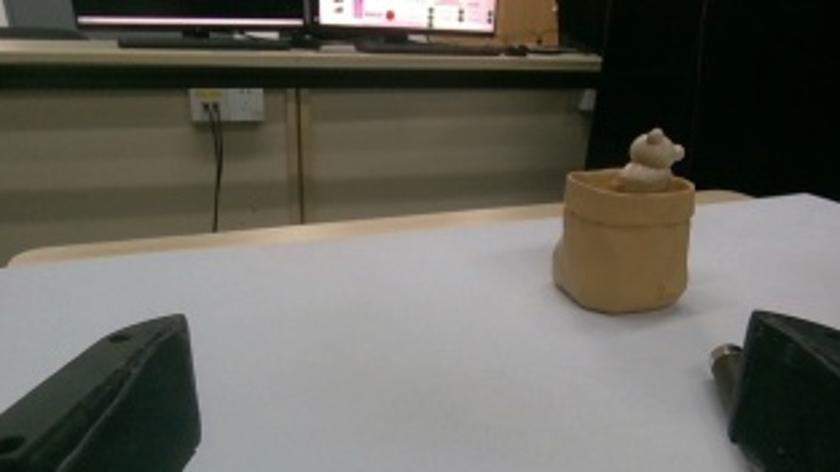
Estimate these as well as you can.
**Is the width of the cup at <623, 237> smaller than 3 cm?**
Nope

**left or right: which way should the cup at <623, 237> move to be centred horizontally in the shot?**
Left

